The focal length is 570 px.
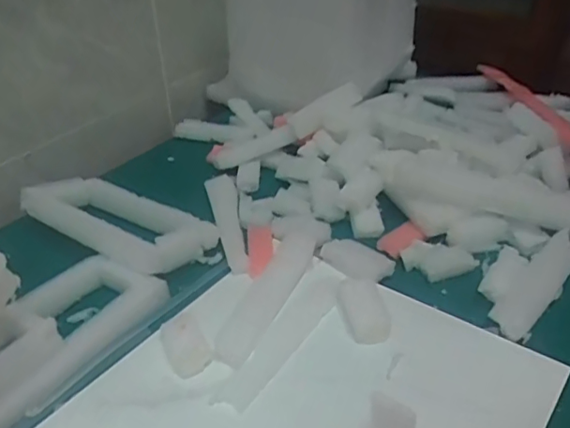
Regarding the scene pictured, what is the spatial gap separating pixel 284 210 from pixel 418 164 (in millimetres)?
157

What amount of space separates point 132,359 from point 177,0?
1.732 feet

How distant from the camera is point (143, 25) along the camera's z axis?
798 millimetres

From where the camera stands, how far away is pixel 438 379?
17.54 inches

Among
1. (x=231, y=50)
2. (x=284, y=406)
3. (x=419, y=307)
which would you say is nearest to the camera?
(x=284, y=406)

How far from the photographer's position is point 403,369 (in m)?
0.46

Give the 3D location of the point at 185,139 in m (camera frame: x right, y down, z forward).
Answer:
(-0.142, -0.106, 0.814)

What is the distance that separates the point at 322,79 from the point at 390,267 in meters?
0.39

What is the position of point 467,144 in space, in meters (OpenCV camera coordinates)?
(0.200, -0.077, 0.630)

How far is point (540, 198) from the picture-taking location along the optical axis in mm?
592

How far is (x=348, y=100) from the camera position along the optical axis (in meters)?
0.69

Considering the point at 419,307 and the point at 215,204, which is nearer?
the point at 419,307

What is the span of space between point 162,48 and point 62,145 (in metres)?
0.21

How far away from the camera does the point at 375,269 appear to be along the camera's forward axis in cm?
55.0

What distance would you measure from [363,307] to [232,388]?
5.15 inches

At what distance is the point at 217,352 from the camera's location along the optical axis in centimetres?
46.7

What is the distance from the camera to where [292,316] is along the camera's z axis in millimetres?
494

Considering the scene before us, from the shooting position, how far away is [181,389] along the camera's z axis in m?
0.45

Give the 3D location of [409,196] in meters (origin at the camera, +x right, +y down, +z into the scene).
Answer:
(0.134, -0.019, 0.617)

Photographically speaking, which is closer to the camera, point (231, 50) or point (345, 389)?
point (345, 389)

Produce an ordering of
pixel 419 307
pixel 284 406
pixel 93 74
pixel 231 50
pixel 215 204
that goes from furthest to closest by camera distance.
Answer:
pixel 231 50 > pixel 93 74 > pixel 215 204 > pixel 419 307 > pixel 284 406

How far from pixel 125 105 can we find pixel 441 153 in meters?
0.45

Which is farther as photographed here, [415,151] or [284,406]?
[415,151]
